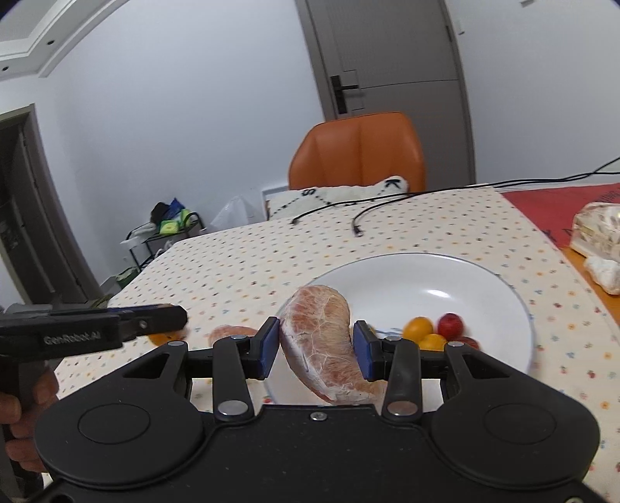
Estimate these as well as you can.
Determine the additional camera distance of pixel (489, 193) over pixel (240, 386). Around 40.1 cm
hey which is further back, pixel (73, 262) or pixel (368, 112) Pixel (73, 262)
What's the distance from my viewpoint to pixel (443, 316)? Around 21.5 cm
